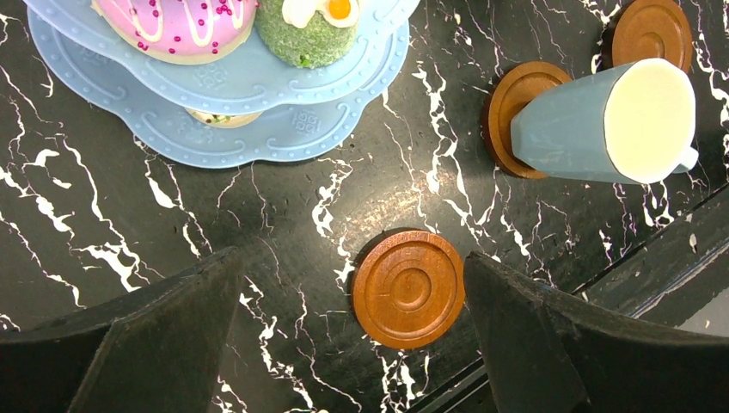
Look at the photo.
| the brown saucer @ column 408, row 292 from gripper fingertips | 0.205 metres |
| jaw tips to the green cake forward along the tool axis | 0.097 metres |
| forward reach from the gripper tips to the pink sprinkled donut | 0.073 metres |
| jaw tips to the light-blue mug forward along the tool axis | 0.111 metres |
| the light-blue mug lateral offset from jaws | 0.163 metres right |
| L/R offset from the gripper to the green cake | 0.021 metres left |
